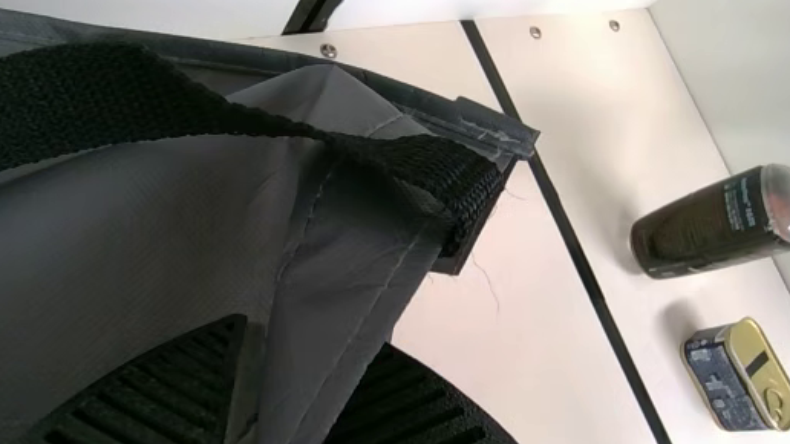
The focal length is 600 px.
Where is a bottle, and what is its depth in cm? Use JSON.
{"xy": [750, 215], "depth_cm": 47.2}
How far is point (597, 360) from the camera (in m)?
0.513
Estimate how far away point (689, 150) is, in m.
0.671
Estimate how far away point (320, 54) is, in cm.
48.6
